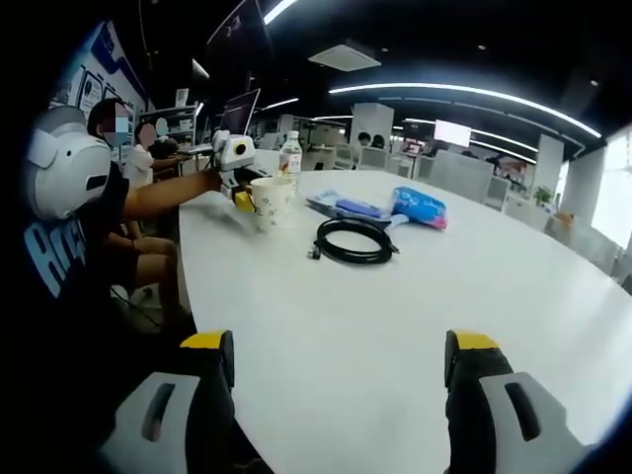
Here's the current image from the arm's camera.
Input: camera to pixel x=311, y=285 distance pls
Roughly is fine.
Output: ~0.23 m
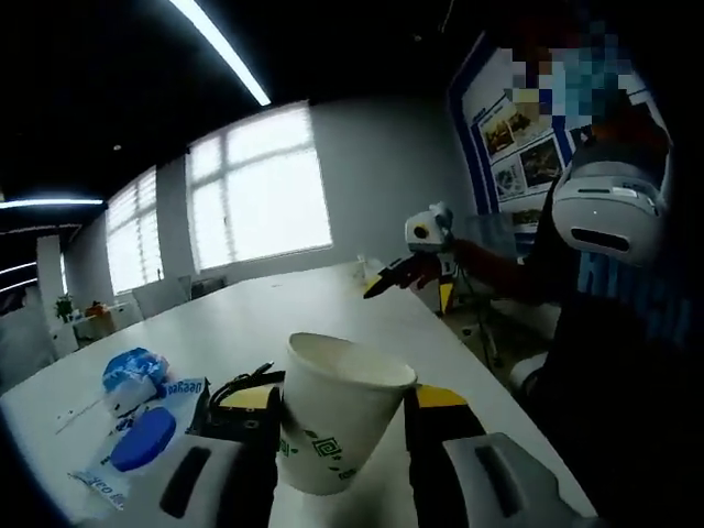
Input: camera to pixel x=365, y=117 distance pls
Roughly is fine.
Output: ~2.06 m
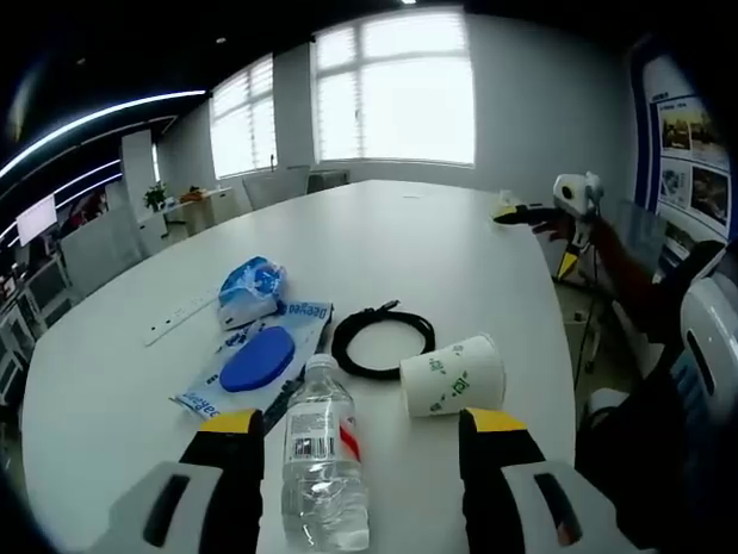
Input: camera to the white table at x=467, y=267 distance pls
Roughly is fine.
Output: ~0.49 m
